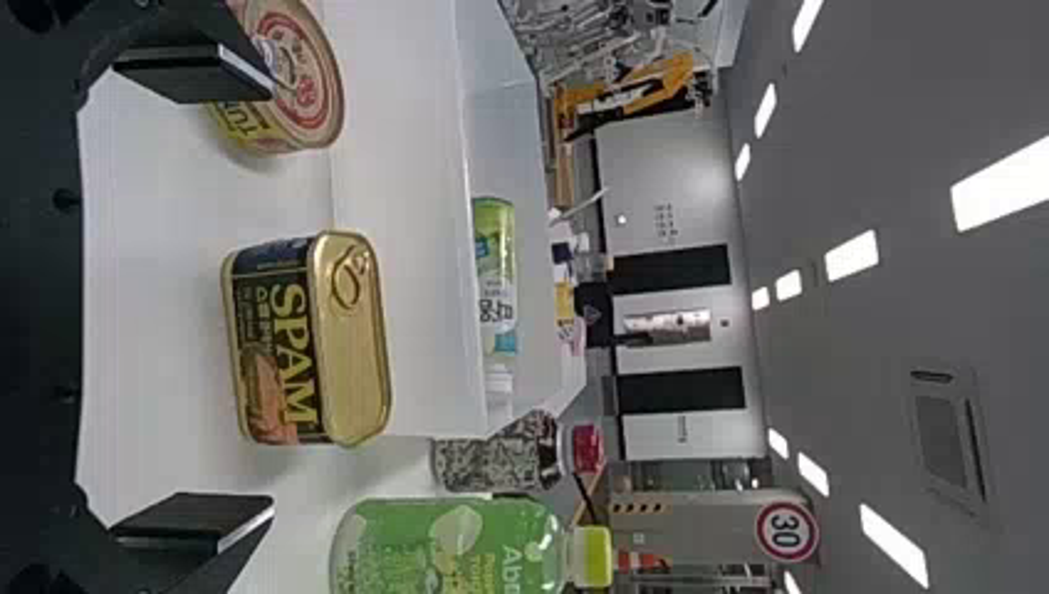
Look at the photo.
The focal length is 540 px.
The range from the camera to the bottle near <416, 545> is 29.6 cm.
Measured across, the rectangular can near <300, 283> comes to 7.3 cm.
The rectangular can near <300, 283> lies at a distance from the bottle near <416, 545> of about 16.0 cm.
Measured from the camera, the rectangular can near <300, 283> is 24.0 cm away.
